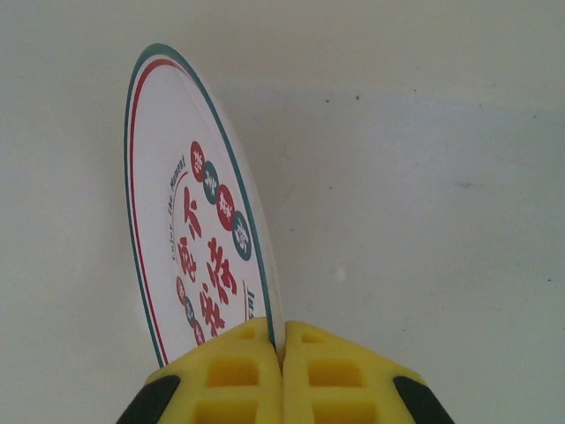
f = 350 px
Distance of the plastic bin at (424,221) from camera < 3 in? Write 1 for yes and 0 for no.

0

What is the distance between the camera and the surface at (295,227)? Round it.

Approx. 19 cm

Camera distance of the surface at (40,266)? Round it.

Approx. 23 cm

